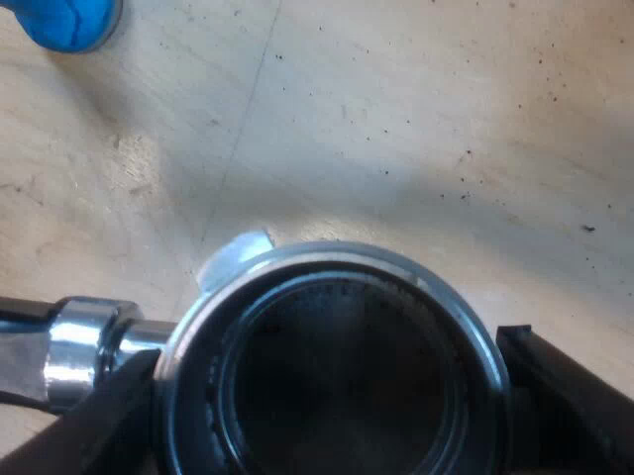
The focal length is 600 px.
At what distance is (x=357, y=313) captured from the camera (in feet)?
0.380

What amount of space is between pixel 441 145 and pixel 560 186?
4.7 centimetres

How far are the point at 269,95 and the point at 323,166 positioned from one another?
37mm

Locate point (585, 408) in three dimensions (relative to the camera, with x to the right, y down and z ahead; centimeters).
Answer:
(3.5, 2.1, 8.2)

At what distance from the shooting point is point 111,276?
0.946 ft

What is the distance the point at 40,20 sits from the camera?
0.253 meters

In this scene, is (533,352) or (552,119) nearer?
(533,352)

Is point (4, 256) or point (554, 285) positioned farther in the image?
point (4, 256)

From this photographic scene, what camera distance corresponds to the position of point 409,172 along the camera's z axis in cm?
24.2

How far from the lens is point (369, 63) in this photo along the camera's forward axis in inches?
9.45

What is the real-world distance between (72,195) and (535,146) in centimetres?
20.7

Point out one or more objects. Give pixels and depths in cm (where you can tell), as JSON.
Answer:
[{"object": "blue tamper", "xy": [64, 20], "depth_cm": 25.3}, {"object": "holder", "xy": [337, 376]}, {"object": "small flat lug", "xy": [233, 252]}]

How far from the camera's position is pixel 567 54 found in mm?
220

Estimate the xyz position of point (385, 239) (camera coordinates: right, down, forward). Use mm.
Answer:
(25, -4, 249)

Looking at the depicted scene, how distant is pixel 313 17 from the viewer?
244mm

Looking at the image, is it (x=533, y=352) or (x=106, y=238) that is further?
(x=106, y=238)

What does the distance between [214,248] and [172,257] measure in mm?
22

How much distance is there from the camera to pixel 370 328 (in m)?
0.116
